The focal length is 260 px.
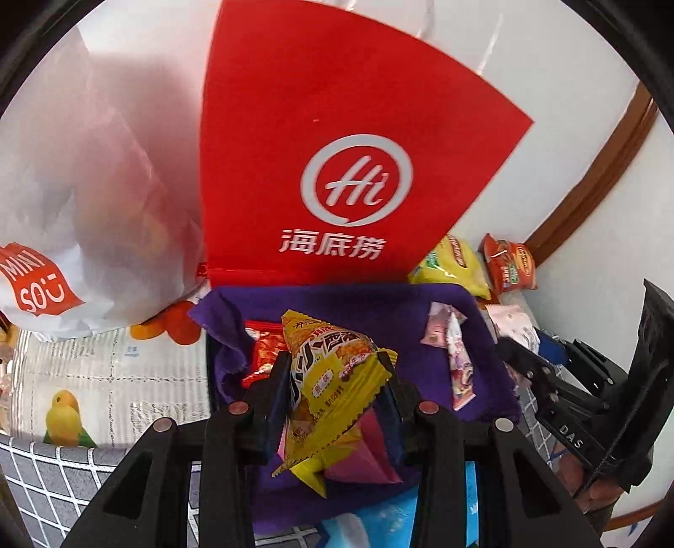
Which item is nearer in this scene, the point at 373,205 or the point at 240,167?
the point at 240,167

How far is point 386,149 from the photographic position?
0.506 feet

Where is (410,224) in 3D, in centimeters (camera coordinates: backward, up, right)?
(-22.2, 6.2, 7.0)

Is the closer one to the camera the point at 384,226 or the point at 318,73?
the point at 318,73

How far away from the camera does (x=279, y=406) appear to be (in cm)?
8.6

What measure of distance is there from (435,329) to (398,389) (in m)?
0.24

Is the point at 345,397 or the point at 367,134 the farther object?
the point at 367,134

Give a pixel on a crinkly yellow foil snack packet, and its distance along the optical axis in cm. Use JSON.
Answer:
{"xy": [329, 380], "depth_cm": 9.4}

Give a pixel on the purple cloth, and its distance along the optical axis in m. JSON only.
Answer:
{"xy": [485, 380], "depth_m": 0.280}

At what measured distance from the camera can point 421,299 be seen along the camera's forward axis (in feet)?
1.06

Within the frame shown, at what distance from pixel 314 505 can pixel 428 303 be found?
27.1cm

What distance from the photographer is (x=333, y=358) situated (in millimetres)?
99

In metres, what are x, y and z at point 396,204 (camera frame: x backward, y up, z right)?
(-0.200, 0.073, 0.052)

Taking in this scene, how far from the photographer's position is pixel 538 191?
1.206ft

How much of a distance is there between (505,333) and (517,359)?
0.91 inches

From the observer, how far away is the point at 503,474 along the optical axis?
0.04 m

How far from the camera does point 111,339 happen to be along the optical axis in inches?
7.43

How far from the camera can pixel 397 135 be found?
0.14m

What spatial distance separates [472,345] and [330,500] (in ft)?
0.86
